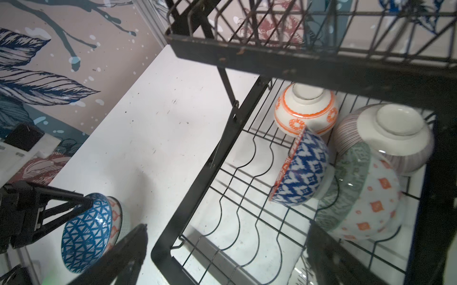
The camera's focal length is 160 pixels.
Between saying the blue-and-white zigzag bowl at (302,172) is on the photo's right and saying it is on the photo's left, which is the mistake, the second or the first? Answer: The second
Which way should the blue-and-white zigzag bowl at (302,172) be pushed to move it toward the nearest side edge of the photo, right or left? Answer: Right
